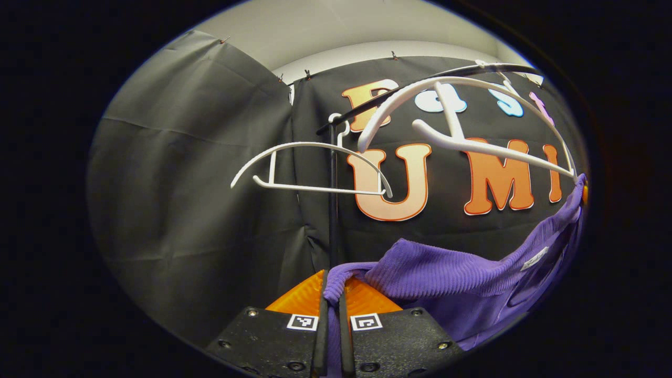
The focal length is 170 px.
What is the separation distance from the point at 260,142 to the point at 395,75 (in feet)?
2.176

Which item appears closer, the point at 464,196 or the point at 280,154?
the point at 464,196

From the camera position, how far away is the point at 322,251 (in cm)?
63.9

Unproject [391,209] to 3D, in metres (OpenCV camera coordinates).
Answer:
(0.176, 0.063, 0.509)

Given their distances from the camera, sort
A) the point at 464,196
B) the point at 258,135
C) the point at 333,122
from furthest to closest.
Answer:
the point at 258,135 > the point at 464,196 > the point at 333,122

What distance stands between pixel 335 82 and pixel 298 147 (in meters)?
0.419

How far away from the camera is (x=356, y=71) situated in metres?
0.614

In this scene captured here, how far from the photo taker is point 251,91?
1.672ft

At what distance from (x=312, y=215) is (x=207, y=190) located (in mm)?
410

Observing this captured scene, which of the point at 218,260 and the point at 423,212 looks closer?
the point at 218,260

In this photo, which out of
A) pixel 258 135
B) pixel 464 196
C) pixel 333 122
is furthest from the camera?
pixel 258 135

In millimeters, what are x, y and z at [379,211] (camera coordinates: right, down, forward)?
(143, 72, 527)

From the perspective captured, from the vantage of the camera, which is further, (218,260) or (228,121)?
(228,121)

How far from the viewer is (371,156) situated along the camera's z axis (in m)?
0.565

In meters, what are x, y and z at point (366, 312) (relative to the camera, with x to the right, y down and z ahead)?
(0.018, 0.080, 0.073)

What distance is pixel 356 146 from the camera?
61.1 centimetres

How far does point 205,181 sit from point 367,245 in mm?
548

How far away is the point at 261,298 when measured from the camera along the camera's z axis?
40.6 centimetres

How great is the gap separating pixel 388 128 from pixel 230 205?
59.6 cm

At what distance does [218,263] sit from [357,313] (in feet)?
1.441

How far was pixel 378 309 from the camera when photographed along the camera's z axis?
7.5 cm

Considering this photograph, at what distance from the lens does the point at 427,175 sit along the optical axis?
46.5 cm

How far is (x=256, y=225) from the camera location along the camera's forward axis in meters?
0.485
